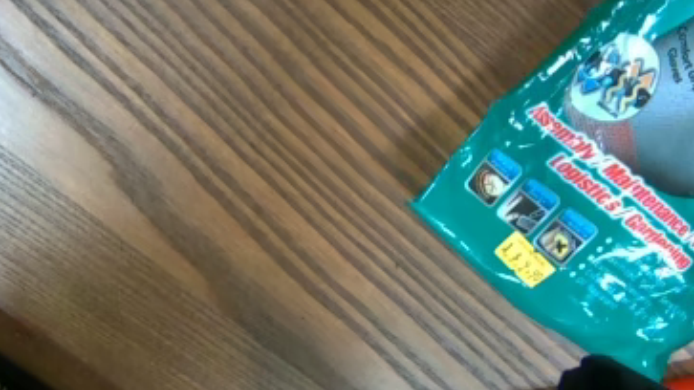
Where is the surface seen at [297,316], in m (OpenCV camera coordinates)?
(-0.022, 0.053, 0.272)

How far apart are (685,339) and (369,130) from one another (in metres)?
0.155

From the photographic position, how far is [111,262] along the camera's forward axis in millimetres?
257

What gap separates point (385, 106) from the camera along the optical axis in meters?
0.246

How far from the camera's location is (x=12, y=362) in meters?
0.269

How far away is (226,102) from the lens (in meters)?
0.241

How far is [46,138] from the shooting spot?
23.9 cm

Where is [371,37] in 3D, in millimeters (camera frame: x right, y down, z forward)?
(9, -60, 237)

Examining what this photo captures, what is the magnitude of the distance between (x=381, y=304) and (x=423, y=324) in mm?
21

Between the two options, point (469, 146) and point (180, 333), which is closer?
point (469, 146)

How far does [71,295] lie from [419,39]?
18.1cm

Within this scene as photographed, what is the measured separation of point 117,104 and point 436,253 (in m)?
0.145

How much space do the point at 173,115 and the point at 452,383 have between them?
0.170 m

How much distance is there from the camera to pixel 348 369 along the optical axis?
281 mm

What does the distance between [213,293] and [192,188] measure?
4.8 centimetres

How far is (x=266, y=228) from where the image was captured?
0.258 m

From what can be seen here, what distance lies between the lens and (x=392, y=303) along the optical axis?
0.895 feet

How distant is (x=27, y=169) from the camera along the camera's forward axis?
242 mm

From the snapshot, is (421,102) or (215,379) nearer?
(421,102)

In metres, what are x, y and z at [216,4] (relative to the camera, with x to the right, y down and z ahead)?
(-0.049, -0.072, 0.229)

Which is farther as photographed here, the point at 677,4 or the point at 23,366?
the point at 23,366
